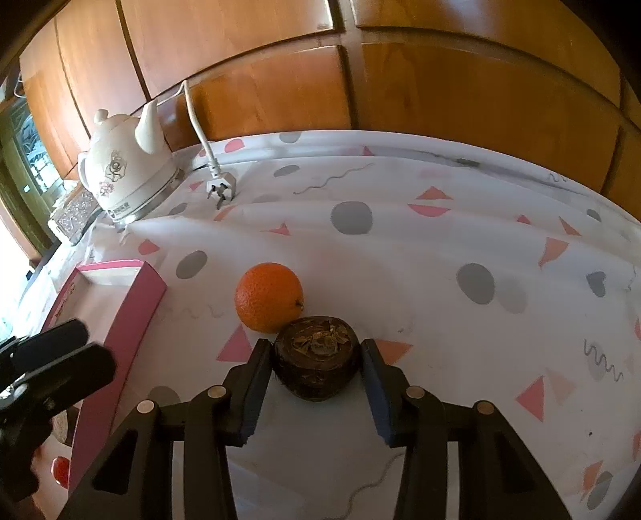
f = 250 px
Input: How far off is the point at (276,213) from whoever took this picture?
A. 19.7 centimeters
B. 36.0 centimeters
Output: A
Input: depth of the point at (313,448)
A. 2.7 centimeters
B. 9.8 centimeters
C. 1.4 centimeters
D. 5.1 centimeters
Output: B
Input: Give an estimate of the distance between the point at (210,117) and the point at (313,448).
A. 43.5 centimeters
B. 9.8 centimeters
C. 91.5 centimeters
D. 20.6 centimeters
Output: A
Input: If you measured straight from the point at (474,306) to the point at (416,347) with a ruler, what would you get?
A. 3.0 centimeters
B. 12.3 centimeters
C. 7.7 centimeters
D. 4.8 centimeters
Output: D
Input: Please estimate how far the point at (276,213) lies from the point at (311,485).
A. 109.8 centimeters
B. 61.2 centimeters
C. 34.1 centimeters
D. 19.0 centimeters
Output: D
